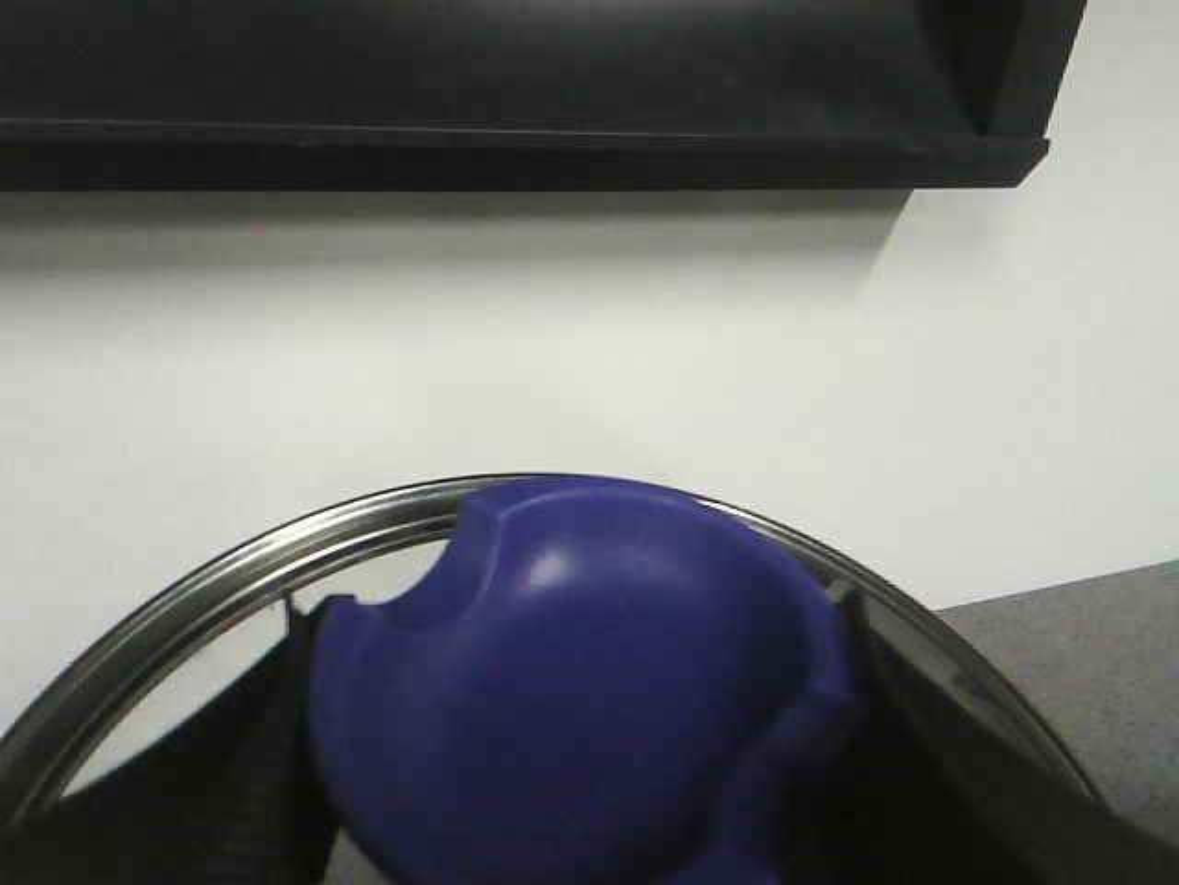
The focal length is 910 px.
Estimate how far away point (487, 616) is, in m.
0.108
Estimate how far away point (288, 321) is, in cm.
37.9
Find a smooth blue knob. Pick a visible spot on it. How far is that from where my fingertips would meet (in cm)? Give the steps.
Where the fingertips would meet: at (587, 664), depth ≈ 11.6 cm
Smooth blue knob: at (608, 696), depth ≈ 10.8 cm
Ahead = object depth − fingertip depth = 10.8 − 11.6 = -0.8 cm
Right of the fingertips ≈ 0.3 cm
Down from the fingertips ≈ 0.1 cm
Straight-line distance = √(ahead² + right² + down²) = √((-0.8)² + 0.3² + 0.1²) = 0.9 cm
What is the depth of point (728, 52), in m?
0.367
